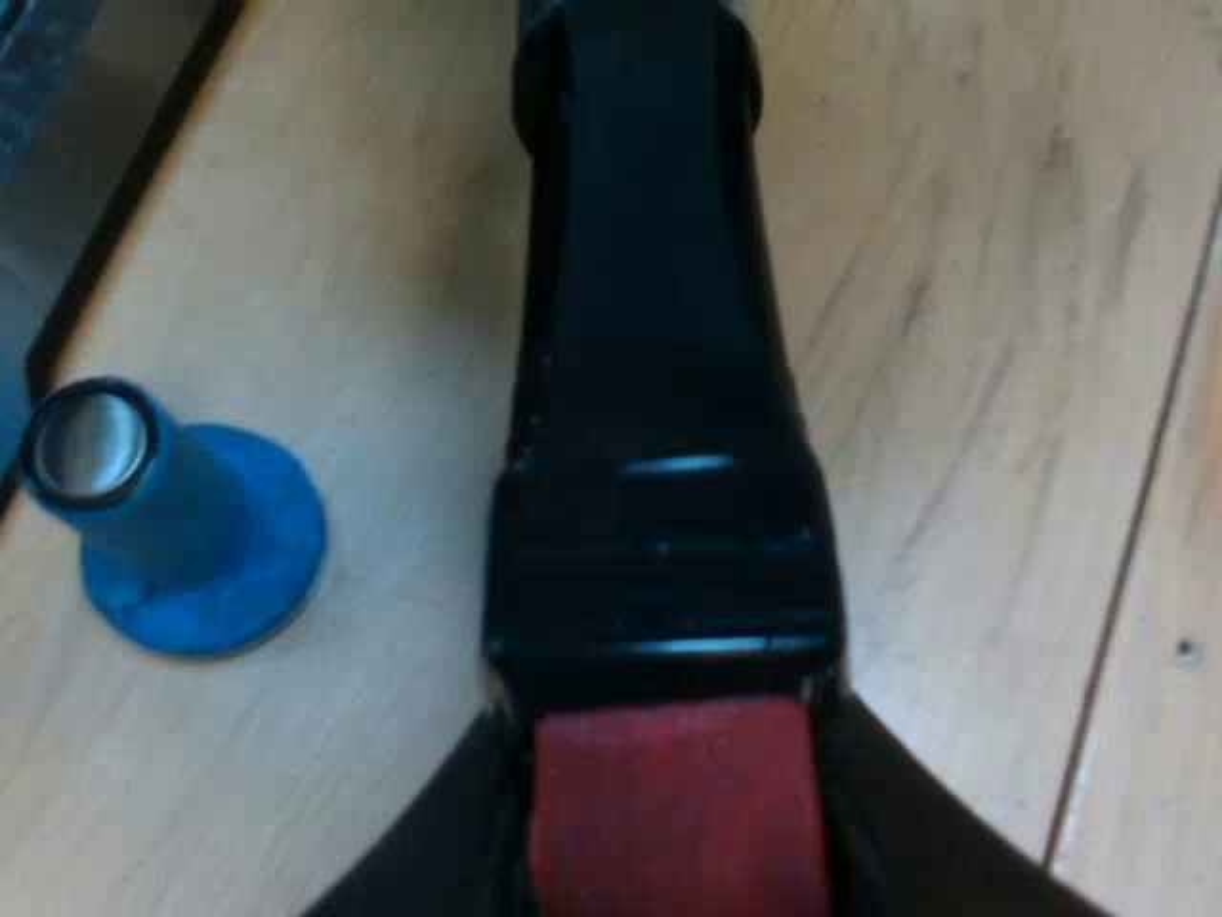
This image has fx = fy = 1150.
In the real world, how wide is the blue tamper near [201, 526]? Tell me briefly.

Width-wise, the blue tamper near [201, 526] comes in at 5 centimetres.

